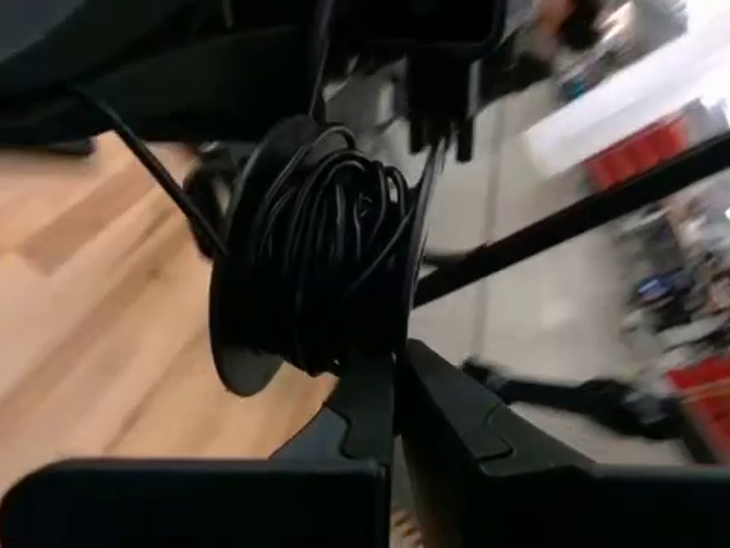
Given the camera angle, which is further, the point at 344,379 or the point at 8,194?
the point at 8,194

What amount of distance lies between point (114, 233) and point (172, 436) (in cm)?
25.9

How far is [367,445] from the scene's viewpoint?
0.06 m

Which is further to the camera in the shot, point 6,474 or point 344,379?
point 6,474

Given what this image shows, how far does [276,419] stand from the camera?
69.0cm

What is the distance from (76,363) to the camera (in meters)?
0.51

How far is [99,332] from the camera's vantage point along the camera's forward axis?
0.54 meters

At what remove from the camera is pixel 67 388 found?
491 mm

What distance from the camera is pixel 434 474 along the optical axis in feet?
0.24

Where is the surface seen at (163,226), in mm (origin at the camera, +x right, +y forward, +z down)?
(-278, 665, -66)

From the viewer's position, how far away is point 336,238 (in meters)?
0.11

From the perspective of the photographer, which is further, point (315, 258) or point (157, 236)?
point (157, 236)

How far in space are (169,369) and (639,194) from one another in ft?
2.01

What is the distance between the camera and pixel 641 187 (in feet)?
2.00

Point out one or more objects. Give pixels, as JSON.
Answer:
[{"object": "thin dark cord", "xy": [317, 242]}]

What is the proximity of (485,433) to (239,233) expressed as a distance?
0.07m

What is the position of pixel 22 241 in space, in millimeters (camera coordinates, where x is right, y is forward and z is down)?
(-369, 510, -35)

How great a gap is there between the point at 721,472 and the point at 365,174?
0.10 meters
